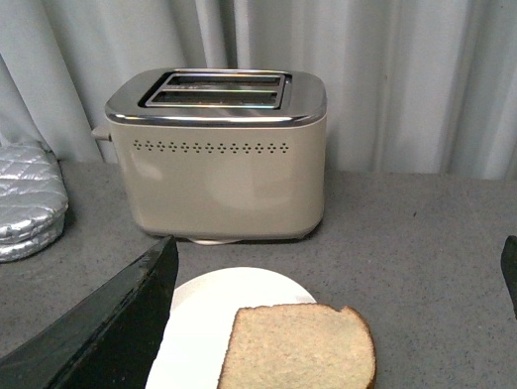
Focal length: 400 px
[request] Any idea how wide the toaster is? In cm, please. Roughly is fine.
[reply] 24 centimetres.
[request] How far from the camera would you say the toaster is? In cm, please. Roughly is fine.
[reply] 43 centimetres.
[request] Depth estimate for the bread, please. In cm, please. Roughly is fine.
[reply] 36 centimetres.
